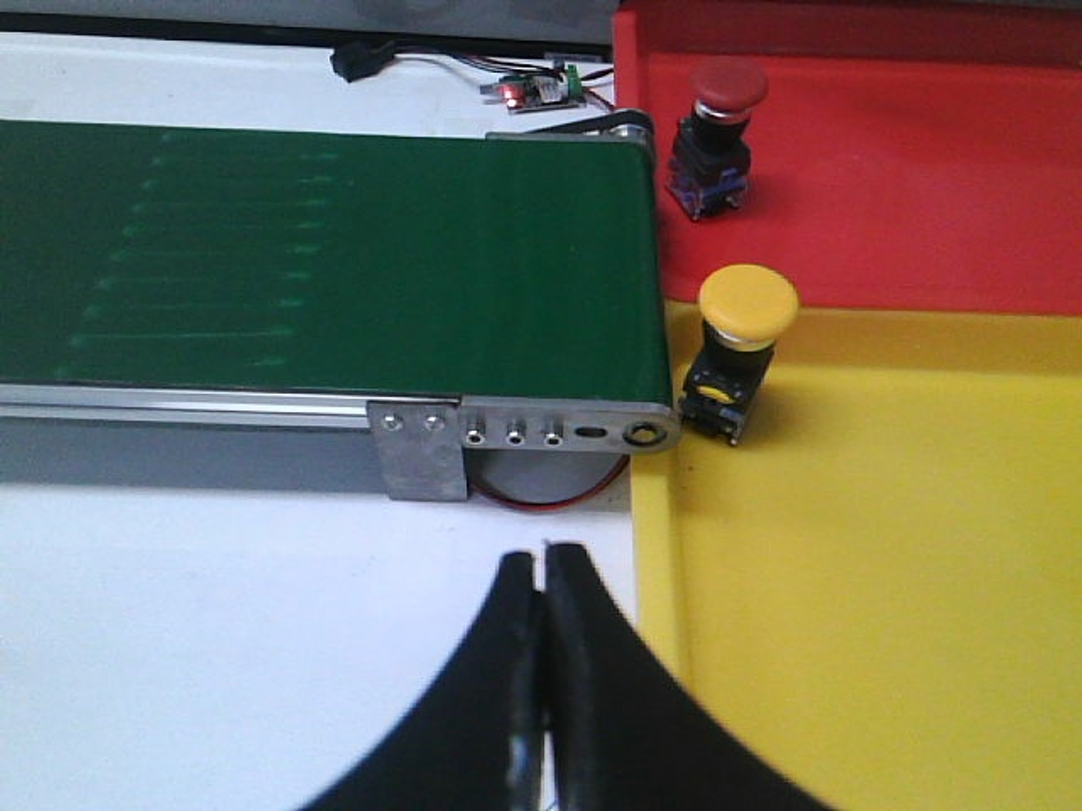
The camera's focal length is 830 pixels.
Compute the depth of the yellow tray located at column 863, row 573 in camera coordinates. 334 mm
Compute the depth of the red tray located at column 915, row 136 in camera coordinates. 496 mm
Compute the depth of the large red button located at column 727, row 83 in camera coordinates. 398 mm
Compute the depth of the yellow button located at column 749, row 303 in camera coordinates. 317 mm
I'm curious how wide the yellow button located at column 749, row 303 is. 36 mm
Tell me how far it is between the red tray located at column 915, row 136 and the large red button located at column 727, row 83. 164 mm
